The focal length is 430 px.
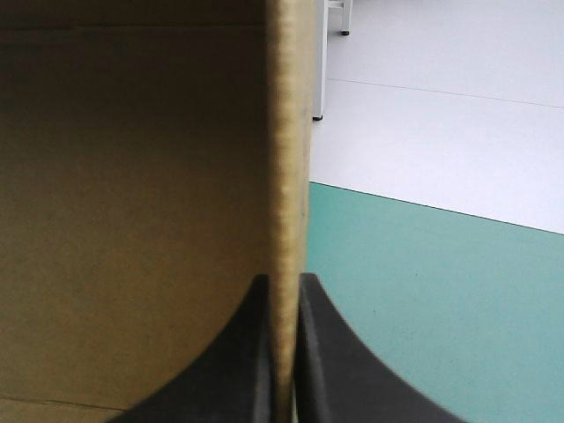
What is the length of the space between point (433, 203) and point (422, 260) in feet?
0.40

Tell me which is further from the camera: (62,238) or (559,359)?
(559,359)

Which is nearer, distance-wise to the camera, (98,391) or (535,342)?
(98,391)

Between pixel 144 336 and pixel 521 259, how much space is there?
58.0cm

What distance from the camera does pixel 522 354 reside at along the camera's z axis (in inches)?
20.75

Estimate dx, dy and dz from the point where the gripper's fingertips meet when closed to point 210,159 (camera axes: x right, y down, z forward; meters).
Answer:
(-0.031, -0.045, 0.061)

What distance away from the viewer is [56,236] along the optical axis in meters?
0.20

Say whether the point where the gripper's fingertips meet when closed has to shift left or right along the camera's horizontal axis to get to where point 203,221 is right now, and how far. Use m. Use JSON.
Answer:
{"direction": "left", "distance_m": 0.035}

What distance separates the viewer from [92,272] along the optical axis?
198 millimetres

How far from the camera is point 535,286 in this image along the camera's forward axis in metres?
0.59

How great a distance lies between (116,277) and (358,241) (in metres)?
0.50

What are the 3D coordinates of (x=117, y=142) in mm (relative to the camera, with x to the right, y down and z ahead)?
(-70, -21, 186)

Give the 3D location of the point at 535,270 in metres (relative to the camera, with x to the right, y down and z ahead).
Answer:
(0.349, 0.110, 0.604)

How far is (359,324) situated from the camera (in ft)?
1.86

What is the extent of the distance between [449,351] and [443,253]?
0.15m

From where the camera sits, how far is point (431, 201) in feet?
2.32

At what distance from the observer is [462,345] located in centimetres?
54.0

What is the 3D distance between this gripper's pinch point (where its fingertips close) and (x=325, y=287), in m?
0.50

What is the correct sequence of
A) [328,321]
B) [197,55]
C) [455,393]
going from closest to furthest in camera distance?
1. [328,321]
2. [197,55]
3. [455,393]

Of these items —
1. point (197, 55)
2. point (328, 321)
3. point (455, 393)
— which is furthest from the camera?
point (455, 393)

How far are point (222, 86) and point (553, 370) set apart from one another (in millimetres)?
542

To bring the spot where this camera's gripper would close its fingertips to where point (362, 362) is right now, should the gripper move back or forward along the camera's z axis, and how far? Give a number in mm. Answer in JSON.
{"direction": "back", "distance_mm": 45}

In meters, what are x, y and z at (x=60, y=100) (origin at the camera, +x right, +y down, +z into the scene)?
(-0.093, -0.039, 0.186)

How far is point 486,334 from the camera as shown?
0.55 m

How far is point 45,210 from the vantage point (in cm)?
19.5

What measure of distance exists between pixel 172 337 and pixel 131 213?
0.06 meters

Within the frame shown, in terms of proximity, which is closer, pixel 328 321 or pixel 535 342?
pixel 328 321
